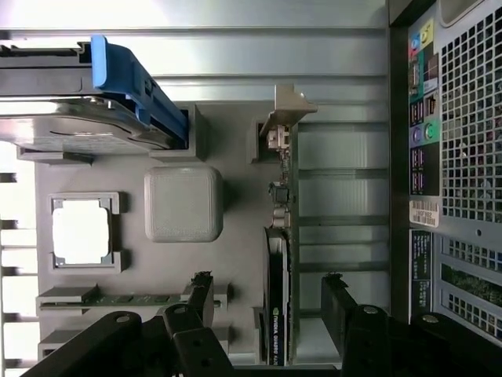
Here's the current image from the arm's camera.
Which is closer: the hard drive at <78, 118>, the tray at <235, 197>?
The hard drive
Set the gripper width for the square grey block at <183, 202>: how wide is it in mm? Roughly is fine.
30 mm
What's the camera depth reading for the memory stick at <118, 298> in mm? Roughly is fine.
249 mm
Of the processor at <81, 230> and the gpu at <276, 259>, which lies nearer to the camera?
The gpu
